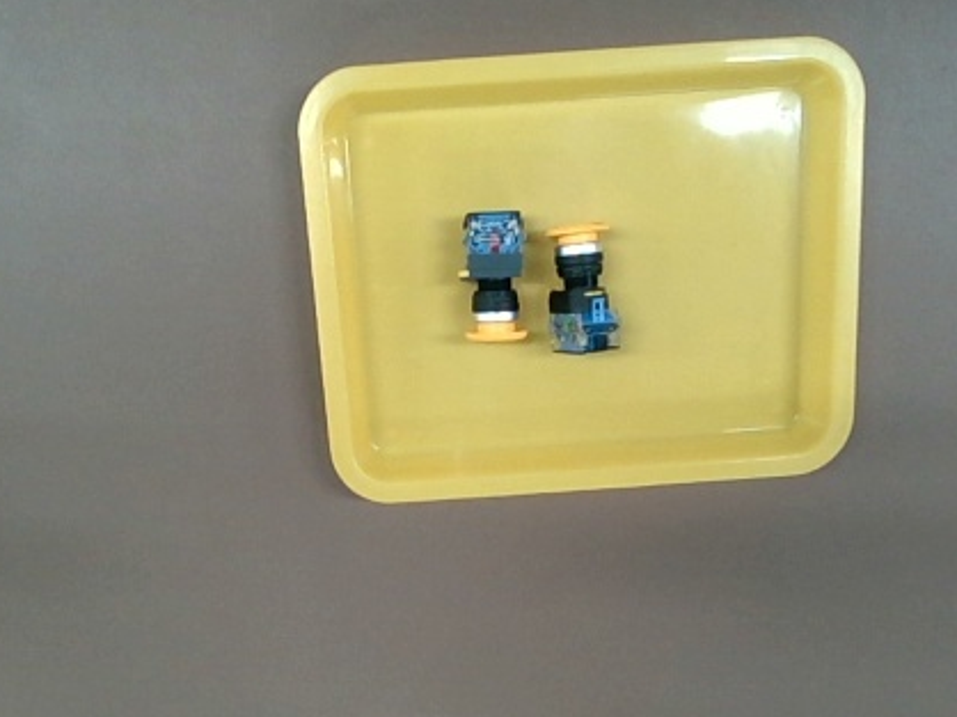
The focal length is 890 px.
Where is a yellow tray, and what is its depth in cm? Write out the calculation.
Position in the image: (715, 150)
Endpoints: (314, 288), (858, 252)
Span in pixels = sqrt((858 - 314)^2 + (288 - 252)^2) = 545 px
Actual span: about 33.1 cm
Depth = focal length * actual span / span in pixels = 890 * 33.1 / 545 = 54.1 cm
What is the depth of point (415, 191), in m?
0.551
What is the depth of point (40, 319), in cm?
56.6
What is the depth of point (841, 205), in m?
0.531
